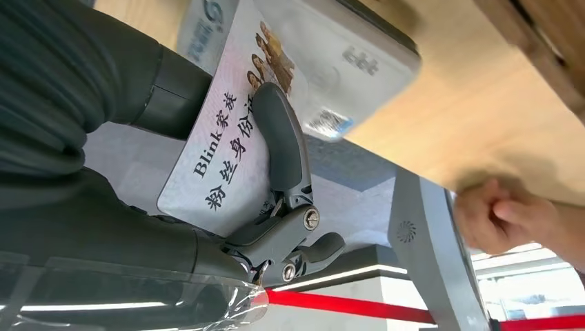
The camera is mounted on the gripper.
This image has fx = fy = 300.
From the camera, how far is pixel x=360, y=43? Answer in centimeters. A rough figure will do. 15 cm, roughly.
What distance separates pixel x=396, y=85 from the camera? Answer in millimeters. About 174 mm from the camera.
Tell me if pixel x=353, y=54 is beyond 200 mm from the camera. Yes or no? No.
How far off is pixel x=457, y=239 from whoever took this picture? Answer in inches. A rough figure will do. Estimated at 50 in.
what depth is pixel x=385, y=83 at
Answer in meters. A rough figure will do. 0.17 m, roughly.
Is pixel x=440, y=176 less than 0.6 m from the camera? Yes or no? Yes.
